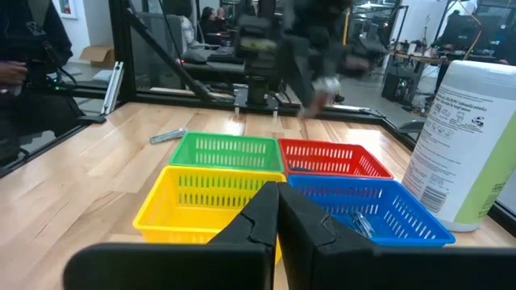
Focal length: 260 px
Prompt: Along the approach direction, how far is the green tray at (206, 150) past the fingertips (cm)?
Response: Looks like 31.5 centimeters.

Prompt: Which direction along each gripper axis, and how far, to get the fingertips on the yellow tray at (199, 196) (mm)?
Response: The gripper should go 84 millimeters to the left, 124 millimeters down and 200 millimeters forward.

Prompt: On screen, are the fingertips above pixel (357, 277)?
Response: Yes.

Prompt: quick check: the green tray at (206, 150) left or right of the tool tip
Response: I'd say left.

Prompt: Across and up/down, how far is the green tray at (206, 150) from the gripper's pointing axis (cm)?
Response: To center the green tray at (206, 150) on the tool axis, the gripper moves 9.4 centimeters to the left and 10.4 centimeters down.

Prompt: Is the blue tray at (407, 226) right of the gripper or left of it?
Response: Right, I think.

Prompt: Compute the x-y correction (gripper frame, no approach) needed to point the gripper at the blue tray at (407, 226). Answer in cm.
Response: The alignment correction needed for the blue tray at (407, 226) in the gripper frame is 16.8 centimeters to the right and 14.0 centimeters down.

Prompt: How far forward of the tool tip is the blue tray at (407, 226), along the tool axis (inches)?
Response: 6.2 inches forward.

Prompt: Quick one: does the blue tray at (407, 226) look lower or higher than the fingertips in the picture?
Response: The blue tray at (407, 226) is lower in the picture.

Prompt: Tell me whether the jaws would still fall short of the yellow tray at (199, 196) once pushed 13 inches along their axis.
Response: no

